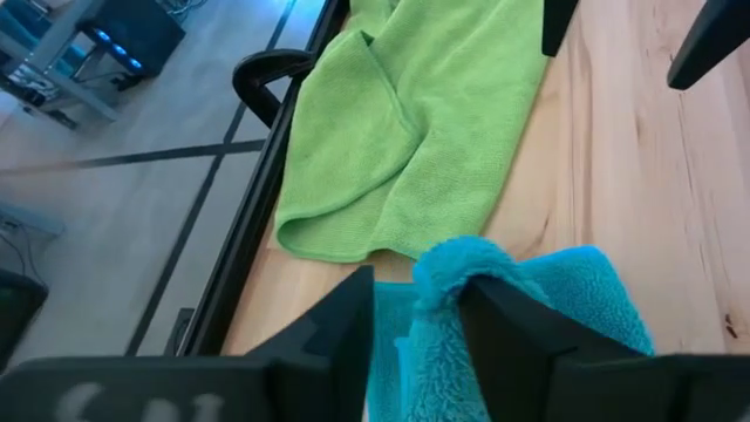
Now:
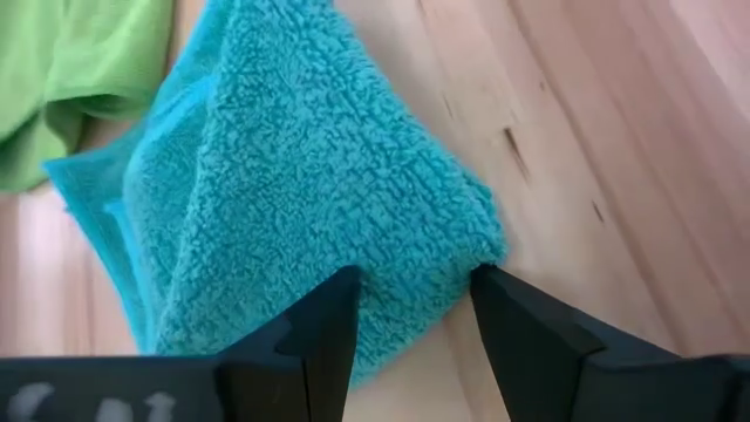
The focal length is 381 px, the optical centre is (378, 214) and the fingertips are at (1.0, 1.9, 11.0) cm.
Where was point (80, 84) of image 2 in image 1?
[414, 244]
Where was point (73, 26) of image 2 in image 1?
[406, 177]
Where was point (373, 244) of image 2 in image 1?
out of view
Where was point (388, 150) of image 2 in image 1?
out of view
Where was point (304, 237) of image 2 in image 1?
out of view
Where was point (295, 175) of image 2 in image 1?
out of view
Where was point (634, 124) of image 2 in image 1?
out of view
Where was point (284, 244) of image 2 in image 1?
out of view
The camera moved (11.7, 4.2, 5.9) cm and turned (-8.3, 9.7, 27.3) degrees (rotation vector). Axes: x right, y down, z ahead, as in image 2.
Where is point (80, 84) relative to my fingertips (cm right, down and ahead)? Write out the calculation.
Same point in image 1: (414, 244)
Lens distortion: small
With the camera's turn undone = (414, 244) rotated by (8.3, -9.7, -27.3) degrees = (348, 186)
Disparity in x = 348 − 80 = 268 px
Pixels from centre = 348 − 378 = -30 px
Depth = (focal length × move right − pixels from centre × move ahead) / disparity = (381 × 11.7 − (-30) × 5.9) / 268 = (4457.7 − (-177)) / 268 = 4634.7 / 268 = 17.3 cm
Right of the camera ≈ -13.8 cm
Down from the camera ≈ -6.0 cm
Offset = (right, down, depth) − fingertips = (-13.8, -6.0, 17.3) − (1.0, 1.9, 11.0) = (-14.8, -7.9, 6.3) cm
Between the fingers? no
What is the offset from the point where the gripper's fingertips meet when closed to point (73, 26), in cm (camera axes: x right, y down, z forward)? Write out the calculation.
Same point in image 1: (406, 177)
Lens distortion: small
With the camera's turn undone = (406, 177) rotated by (8.3, -9.7, -27.3) degrees = (310, 128)
Disparity in x = 310 − 73 = 237 px
Pixels from centre = 310 − 378 = -68 px
Depth = (focal length × move right − pixels from centre × move ahead) / disparity = (381 × 11.7 − (-68) × 5.9) / 237 = (4457.7 − (-401.2)) / 237 = 4858.9 / 237 = 20.5 cm
Right of the camera ≈ -16.7 cm
Down from the camera ≈ -10.3 cm
Offset = (right, down, depth) − fingertips = (-16.7, -10.3, 20.5) − (1.0, 1.9, 11.0) = (-17.7, -12.2, 9.5) cm
Between the fingers? no
